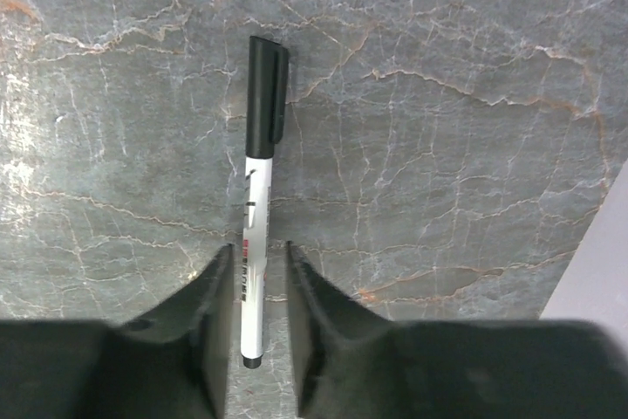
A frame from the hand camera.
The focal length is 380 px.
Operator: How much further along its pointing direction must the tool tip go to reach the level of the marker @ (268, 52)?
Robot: Approximately 4.4 centimeters.
